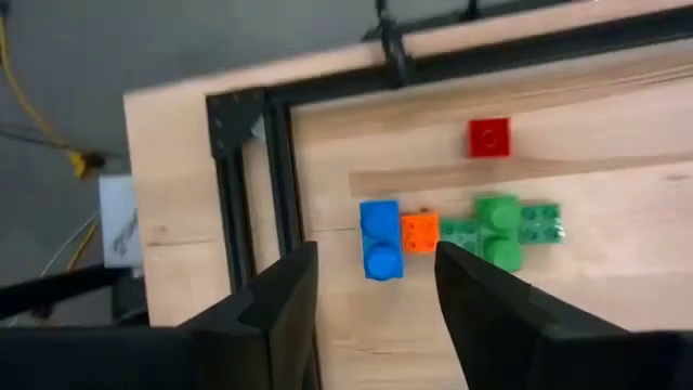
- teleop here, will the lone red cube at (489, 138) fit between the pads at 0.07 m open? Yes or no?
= Yes
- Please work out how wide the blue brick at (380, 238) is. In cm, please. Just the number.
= 3.0
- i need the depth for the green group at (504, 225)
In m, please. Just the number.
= 0.278
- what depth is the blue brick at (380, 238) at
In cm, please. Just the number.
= 27.9
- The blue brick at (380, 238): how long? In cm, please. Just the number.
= 6.3
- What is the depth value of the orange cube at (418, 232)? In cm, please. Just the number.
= 30.6
